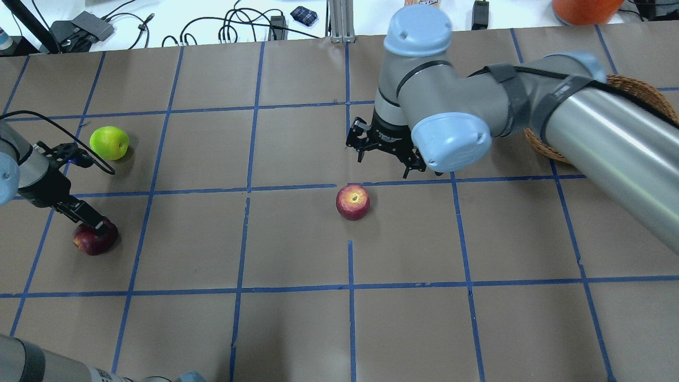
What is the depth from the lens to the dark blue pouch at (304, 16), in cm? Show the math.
Real size ~ 8.8 cm
Edges: (293, 9), (315, 22)
Apparent size = sqrt((315 - 293)**2 + (22 - 9)**2) = 26 px
Focal length ~ 370 px
Distance from the camera = focal length * real size / apparent size = 370 * 8.8 / 26 = 125.2 cm
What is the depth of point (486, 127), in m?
0.404
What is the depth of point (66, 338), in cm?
77.4
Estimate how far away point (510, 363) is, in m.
0.713
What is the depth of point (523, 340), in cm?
72.4
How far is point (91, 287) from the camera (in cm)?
81.3
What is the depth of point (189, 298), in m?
0.795
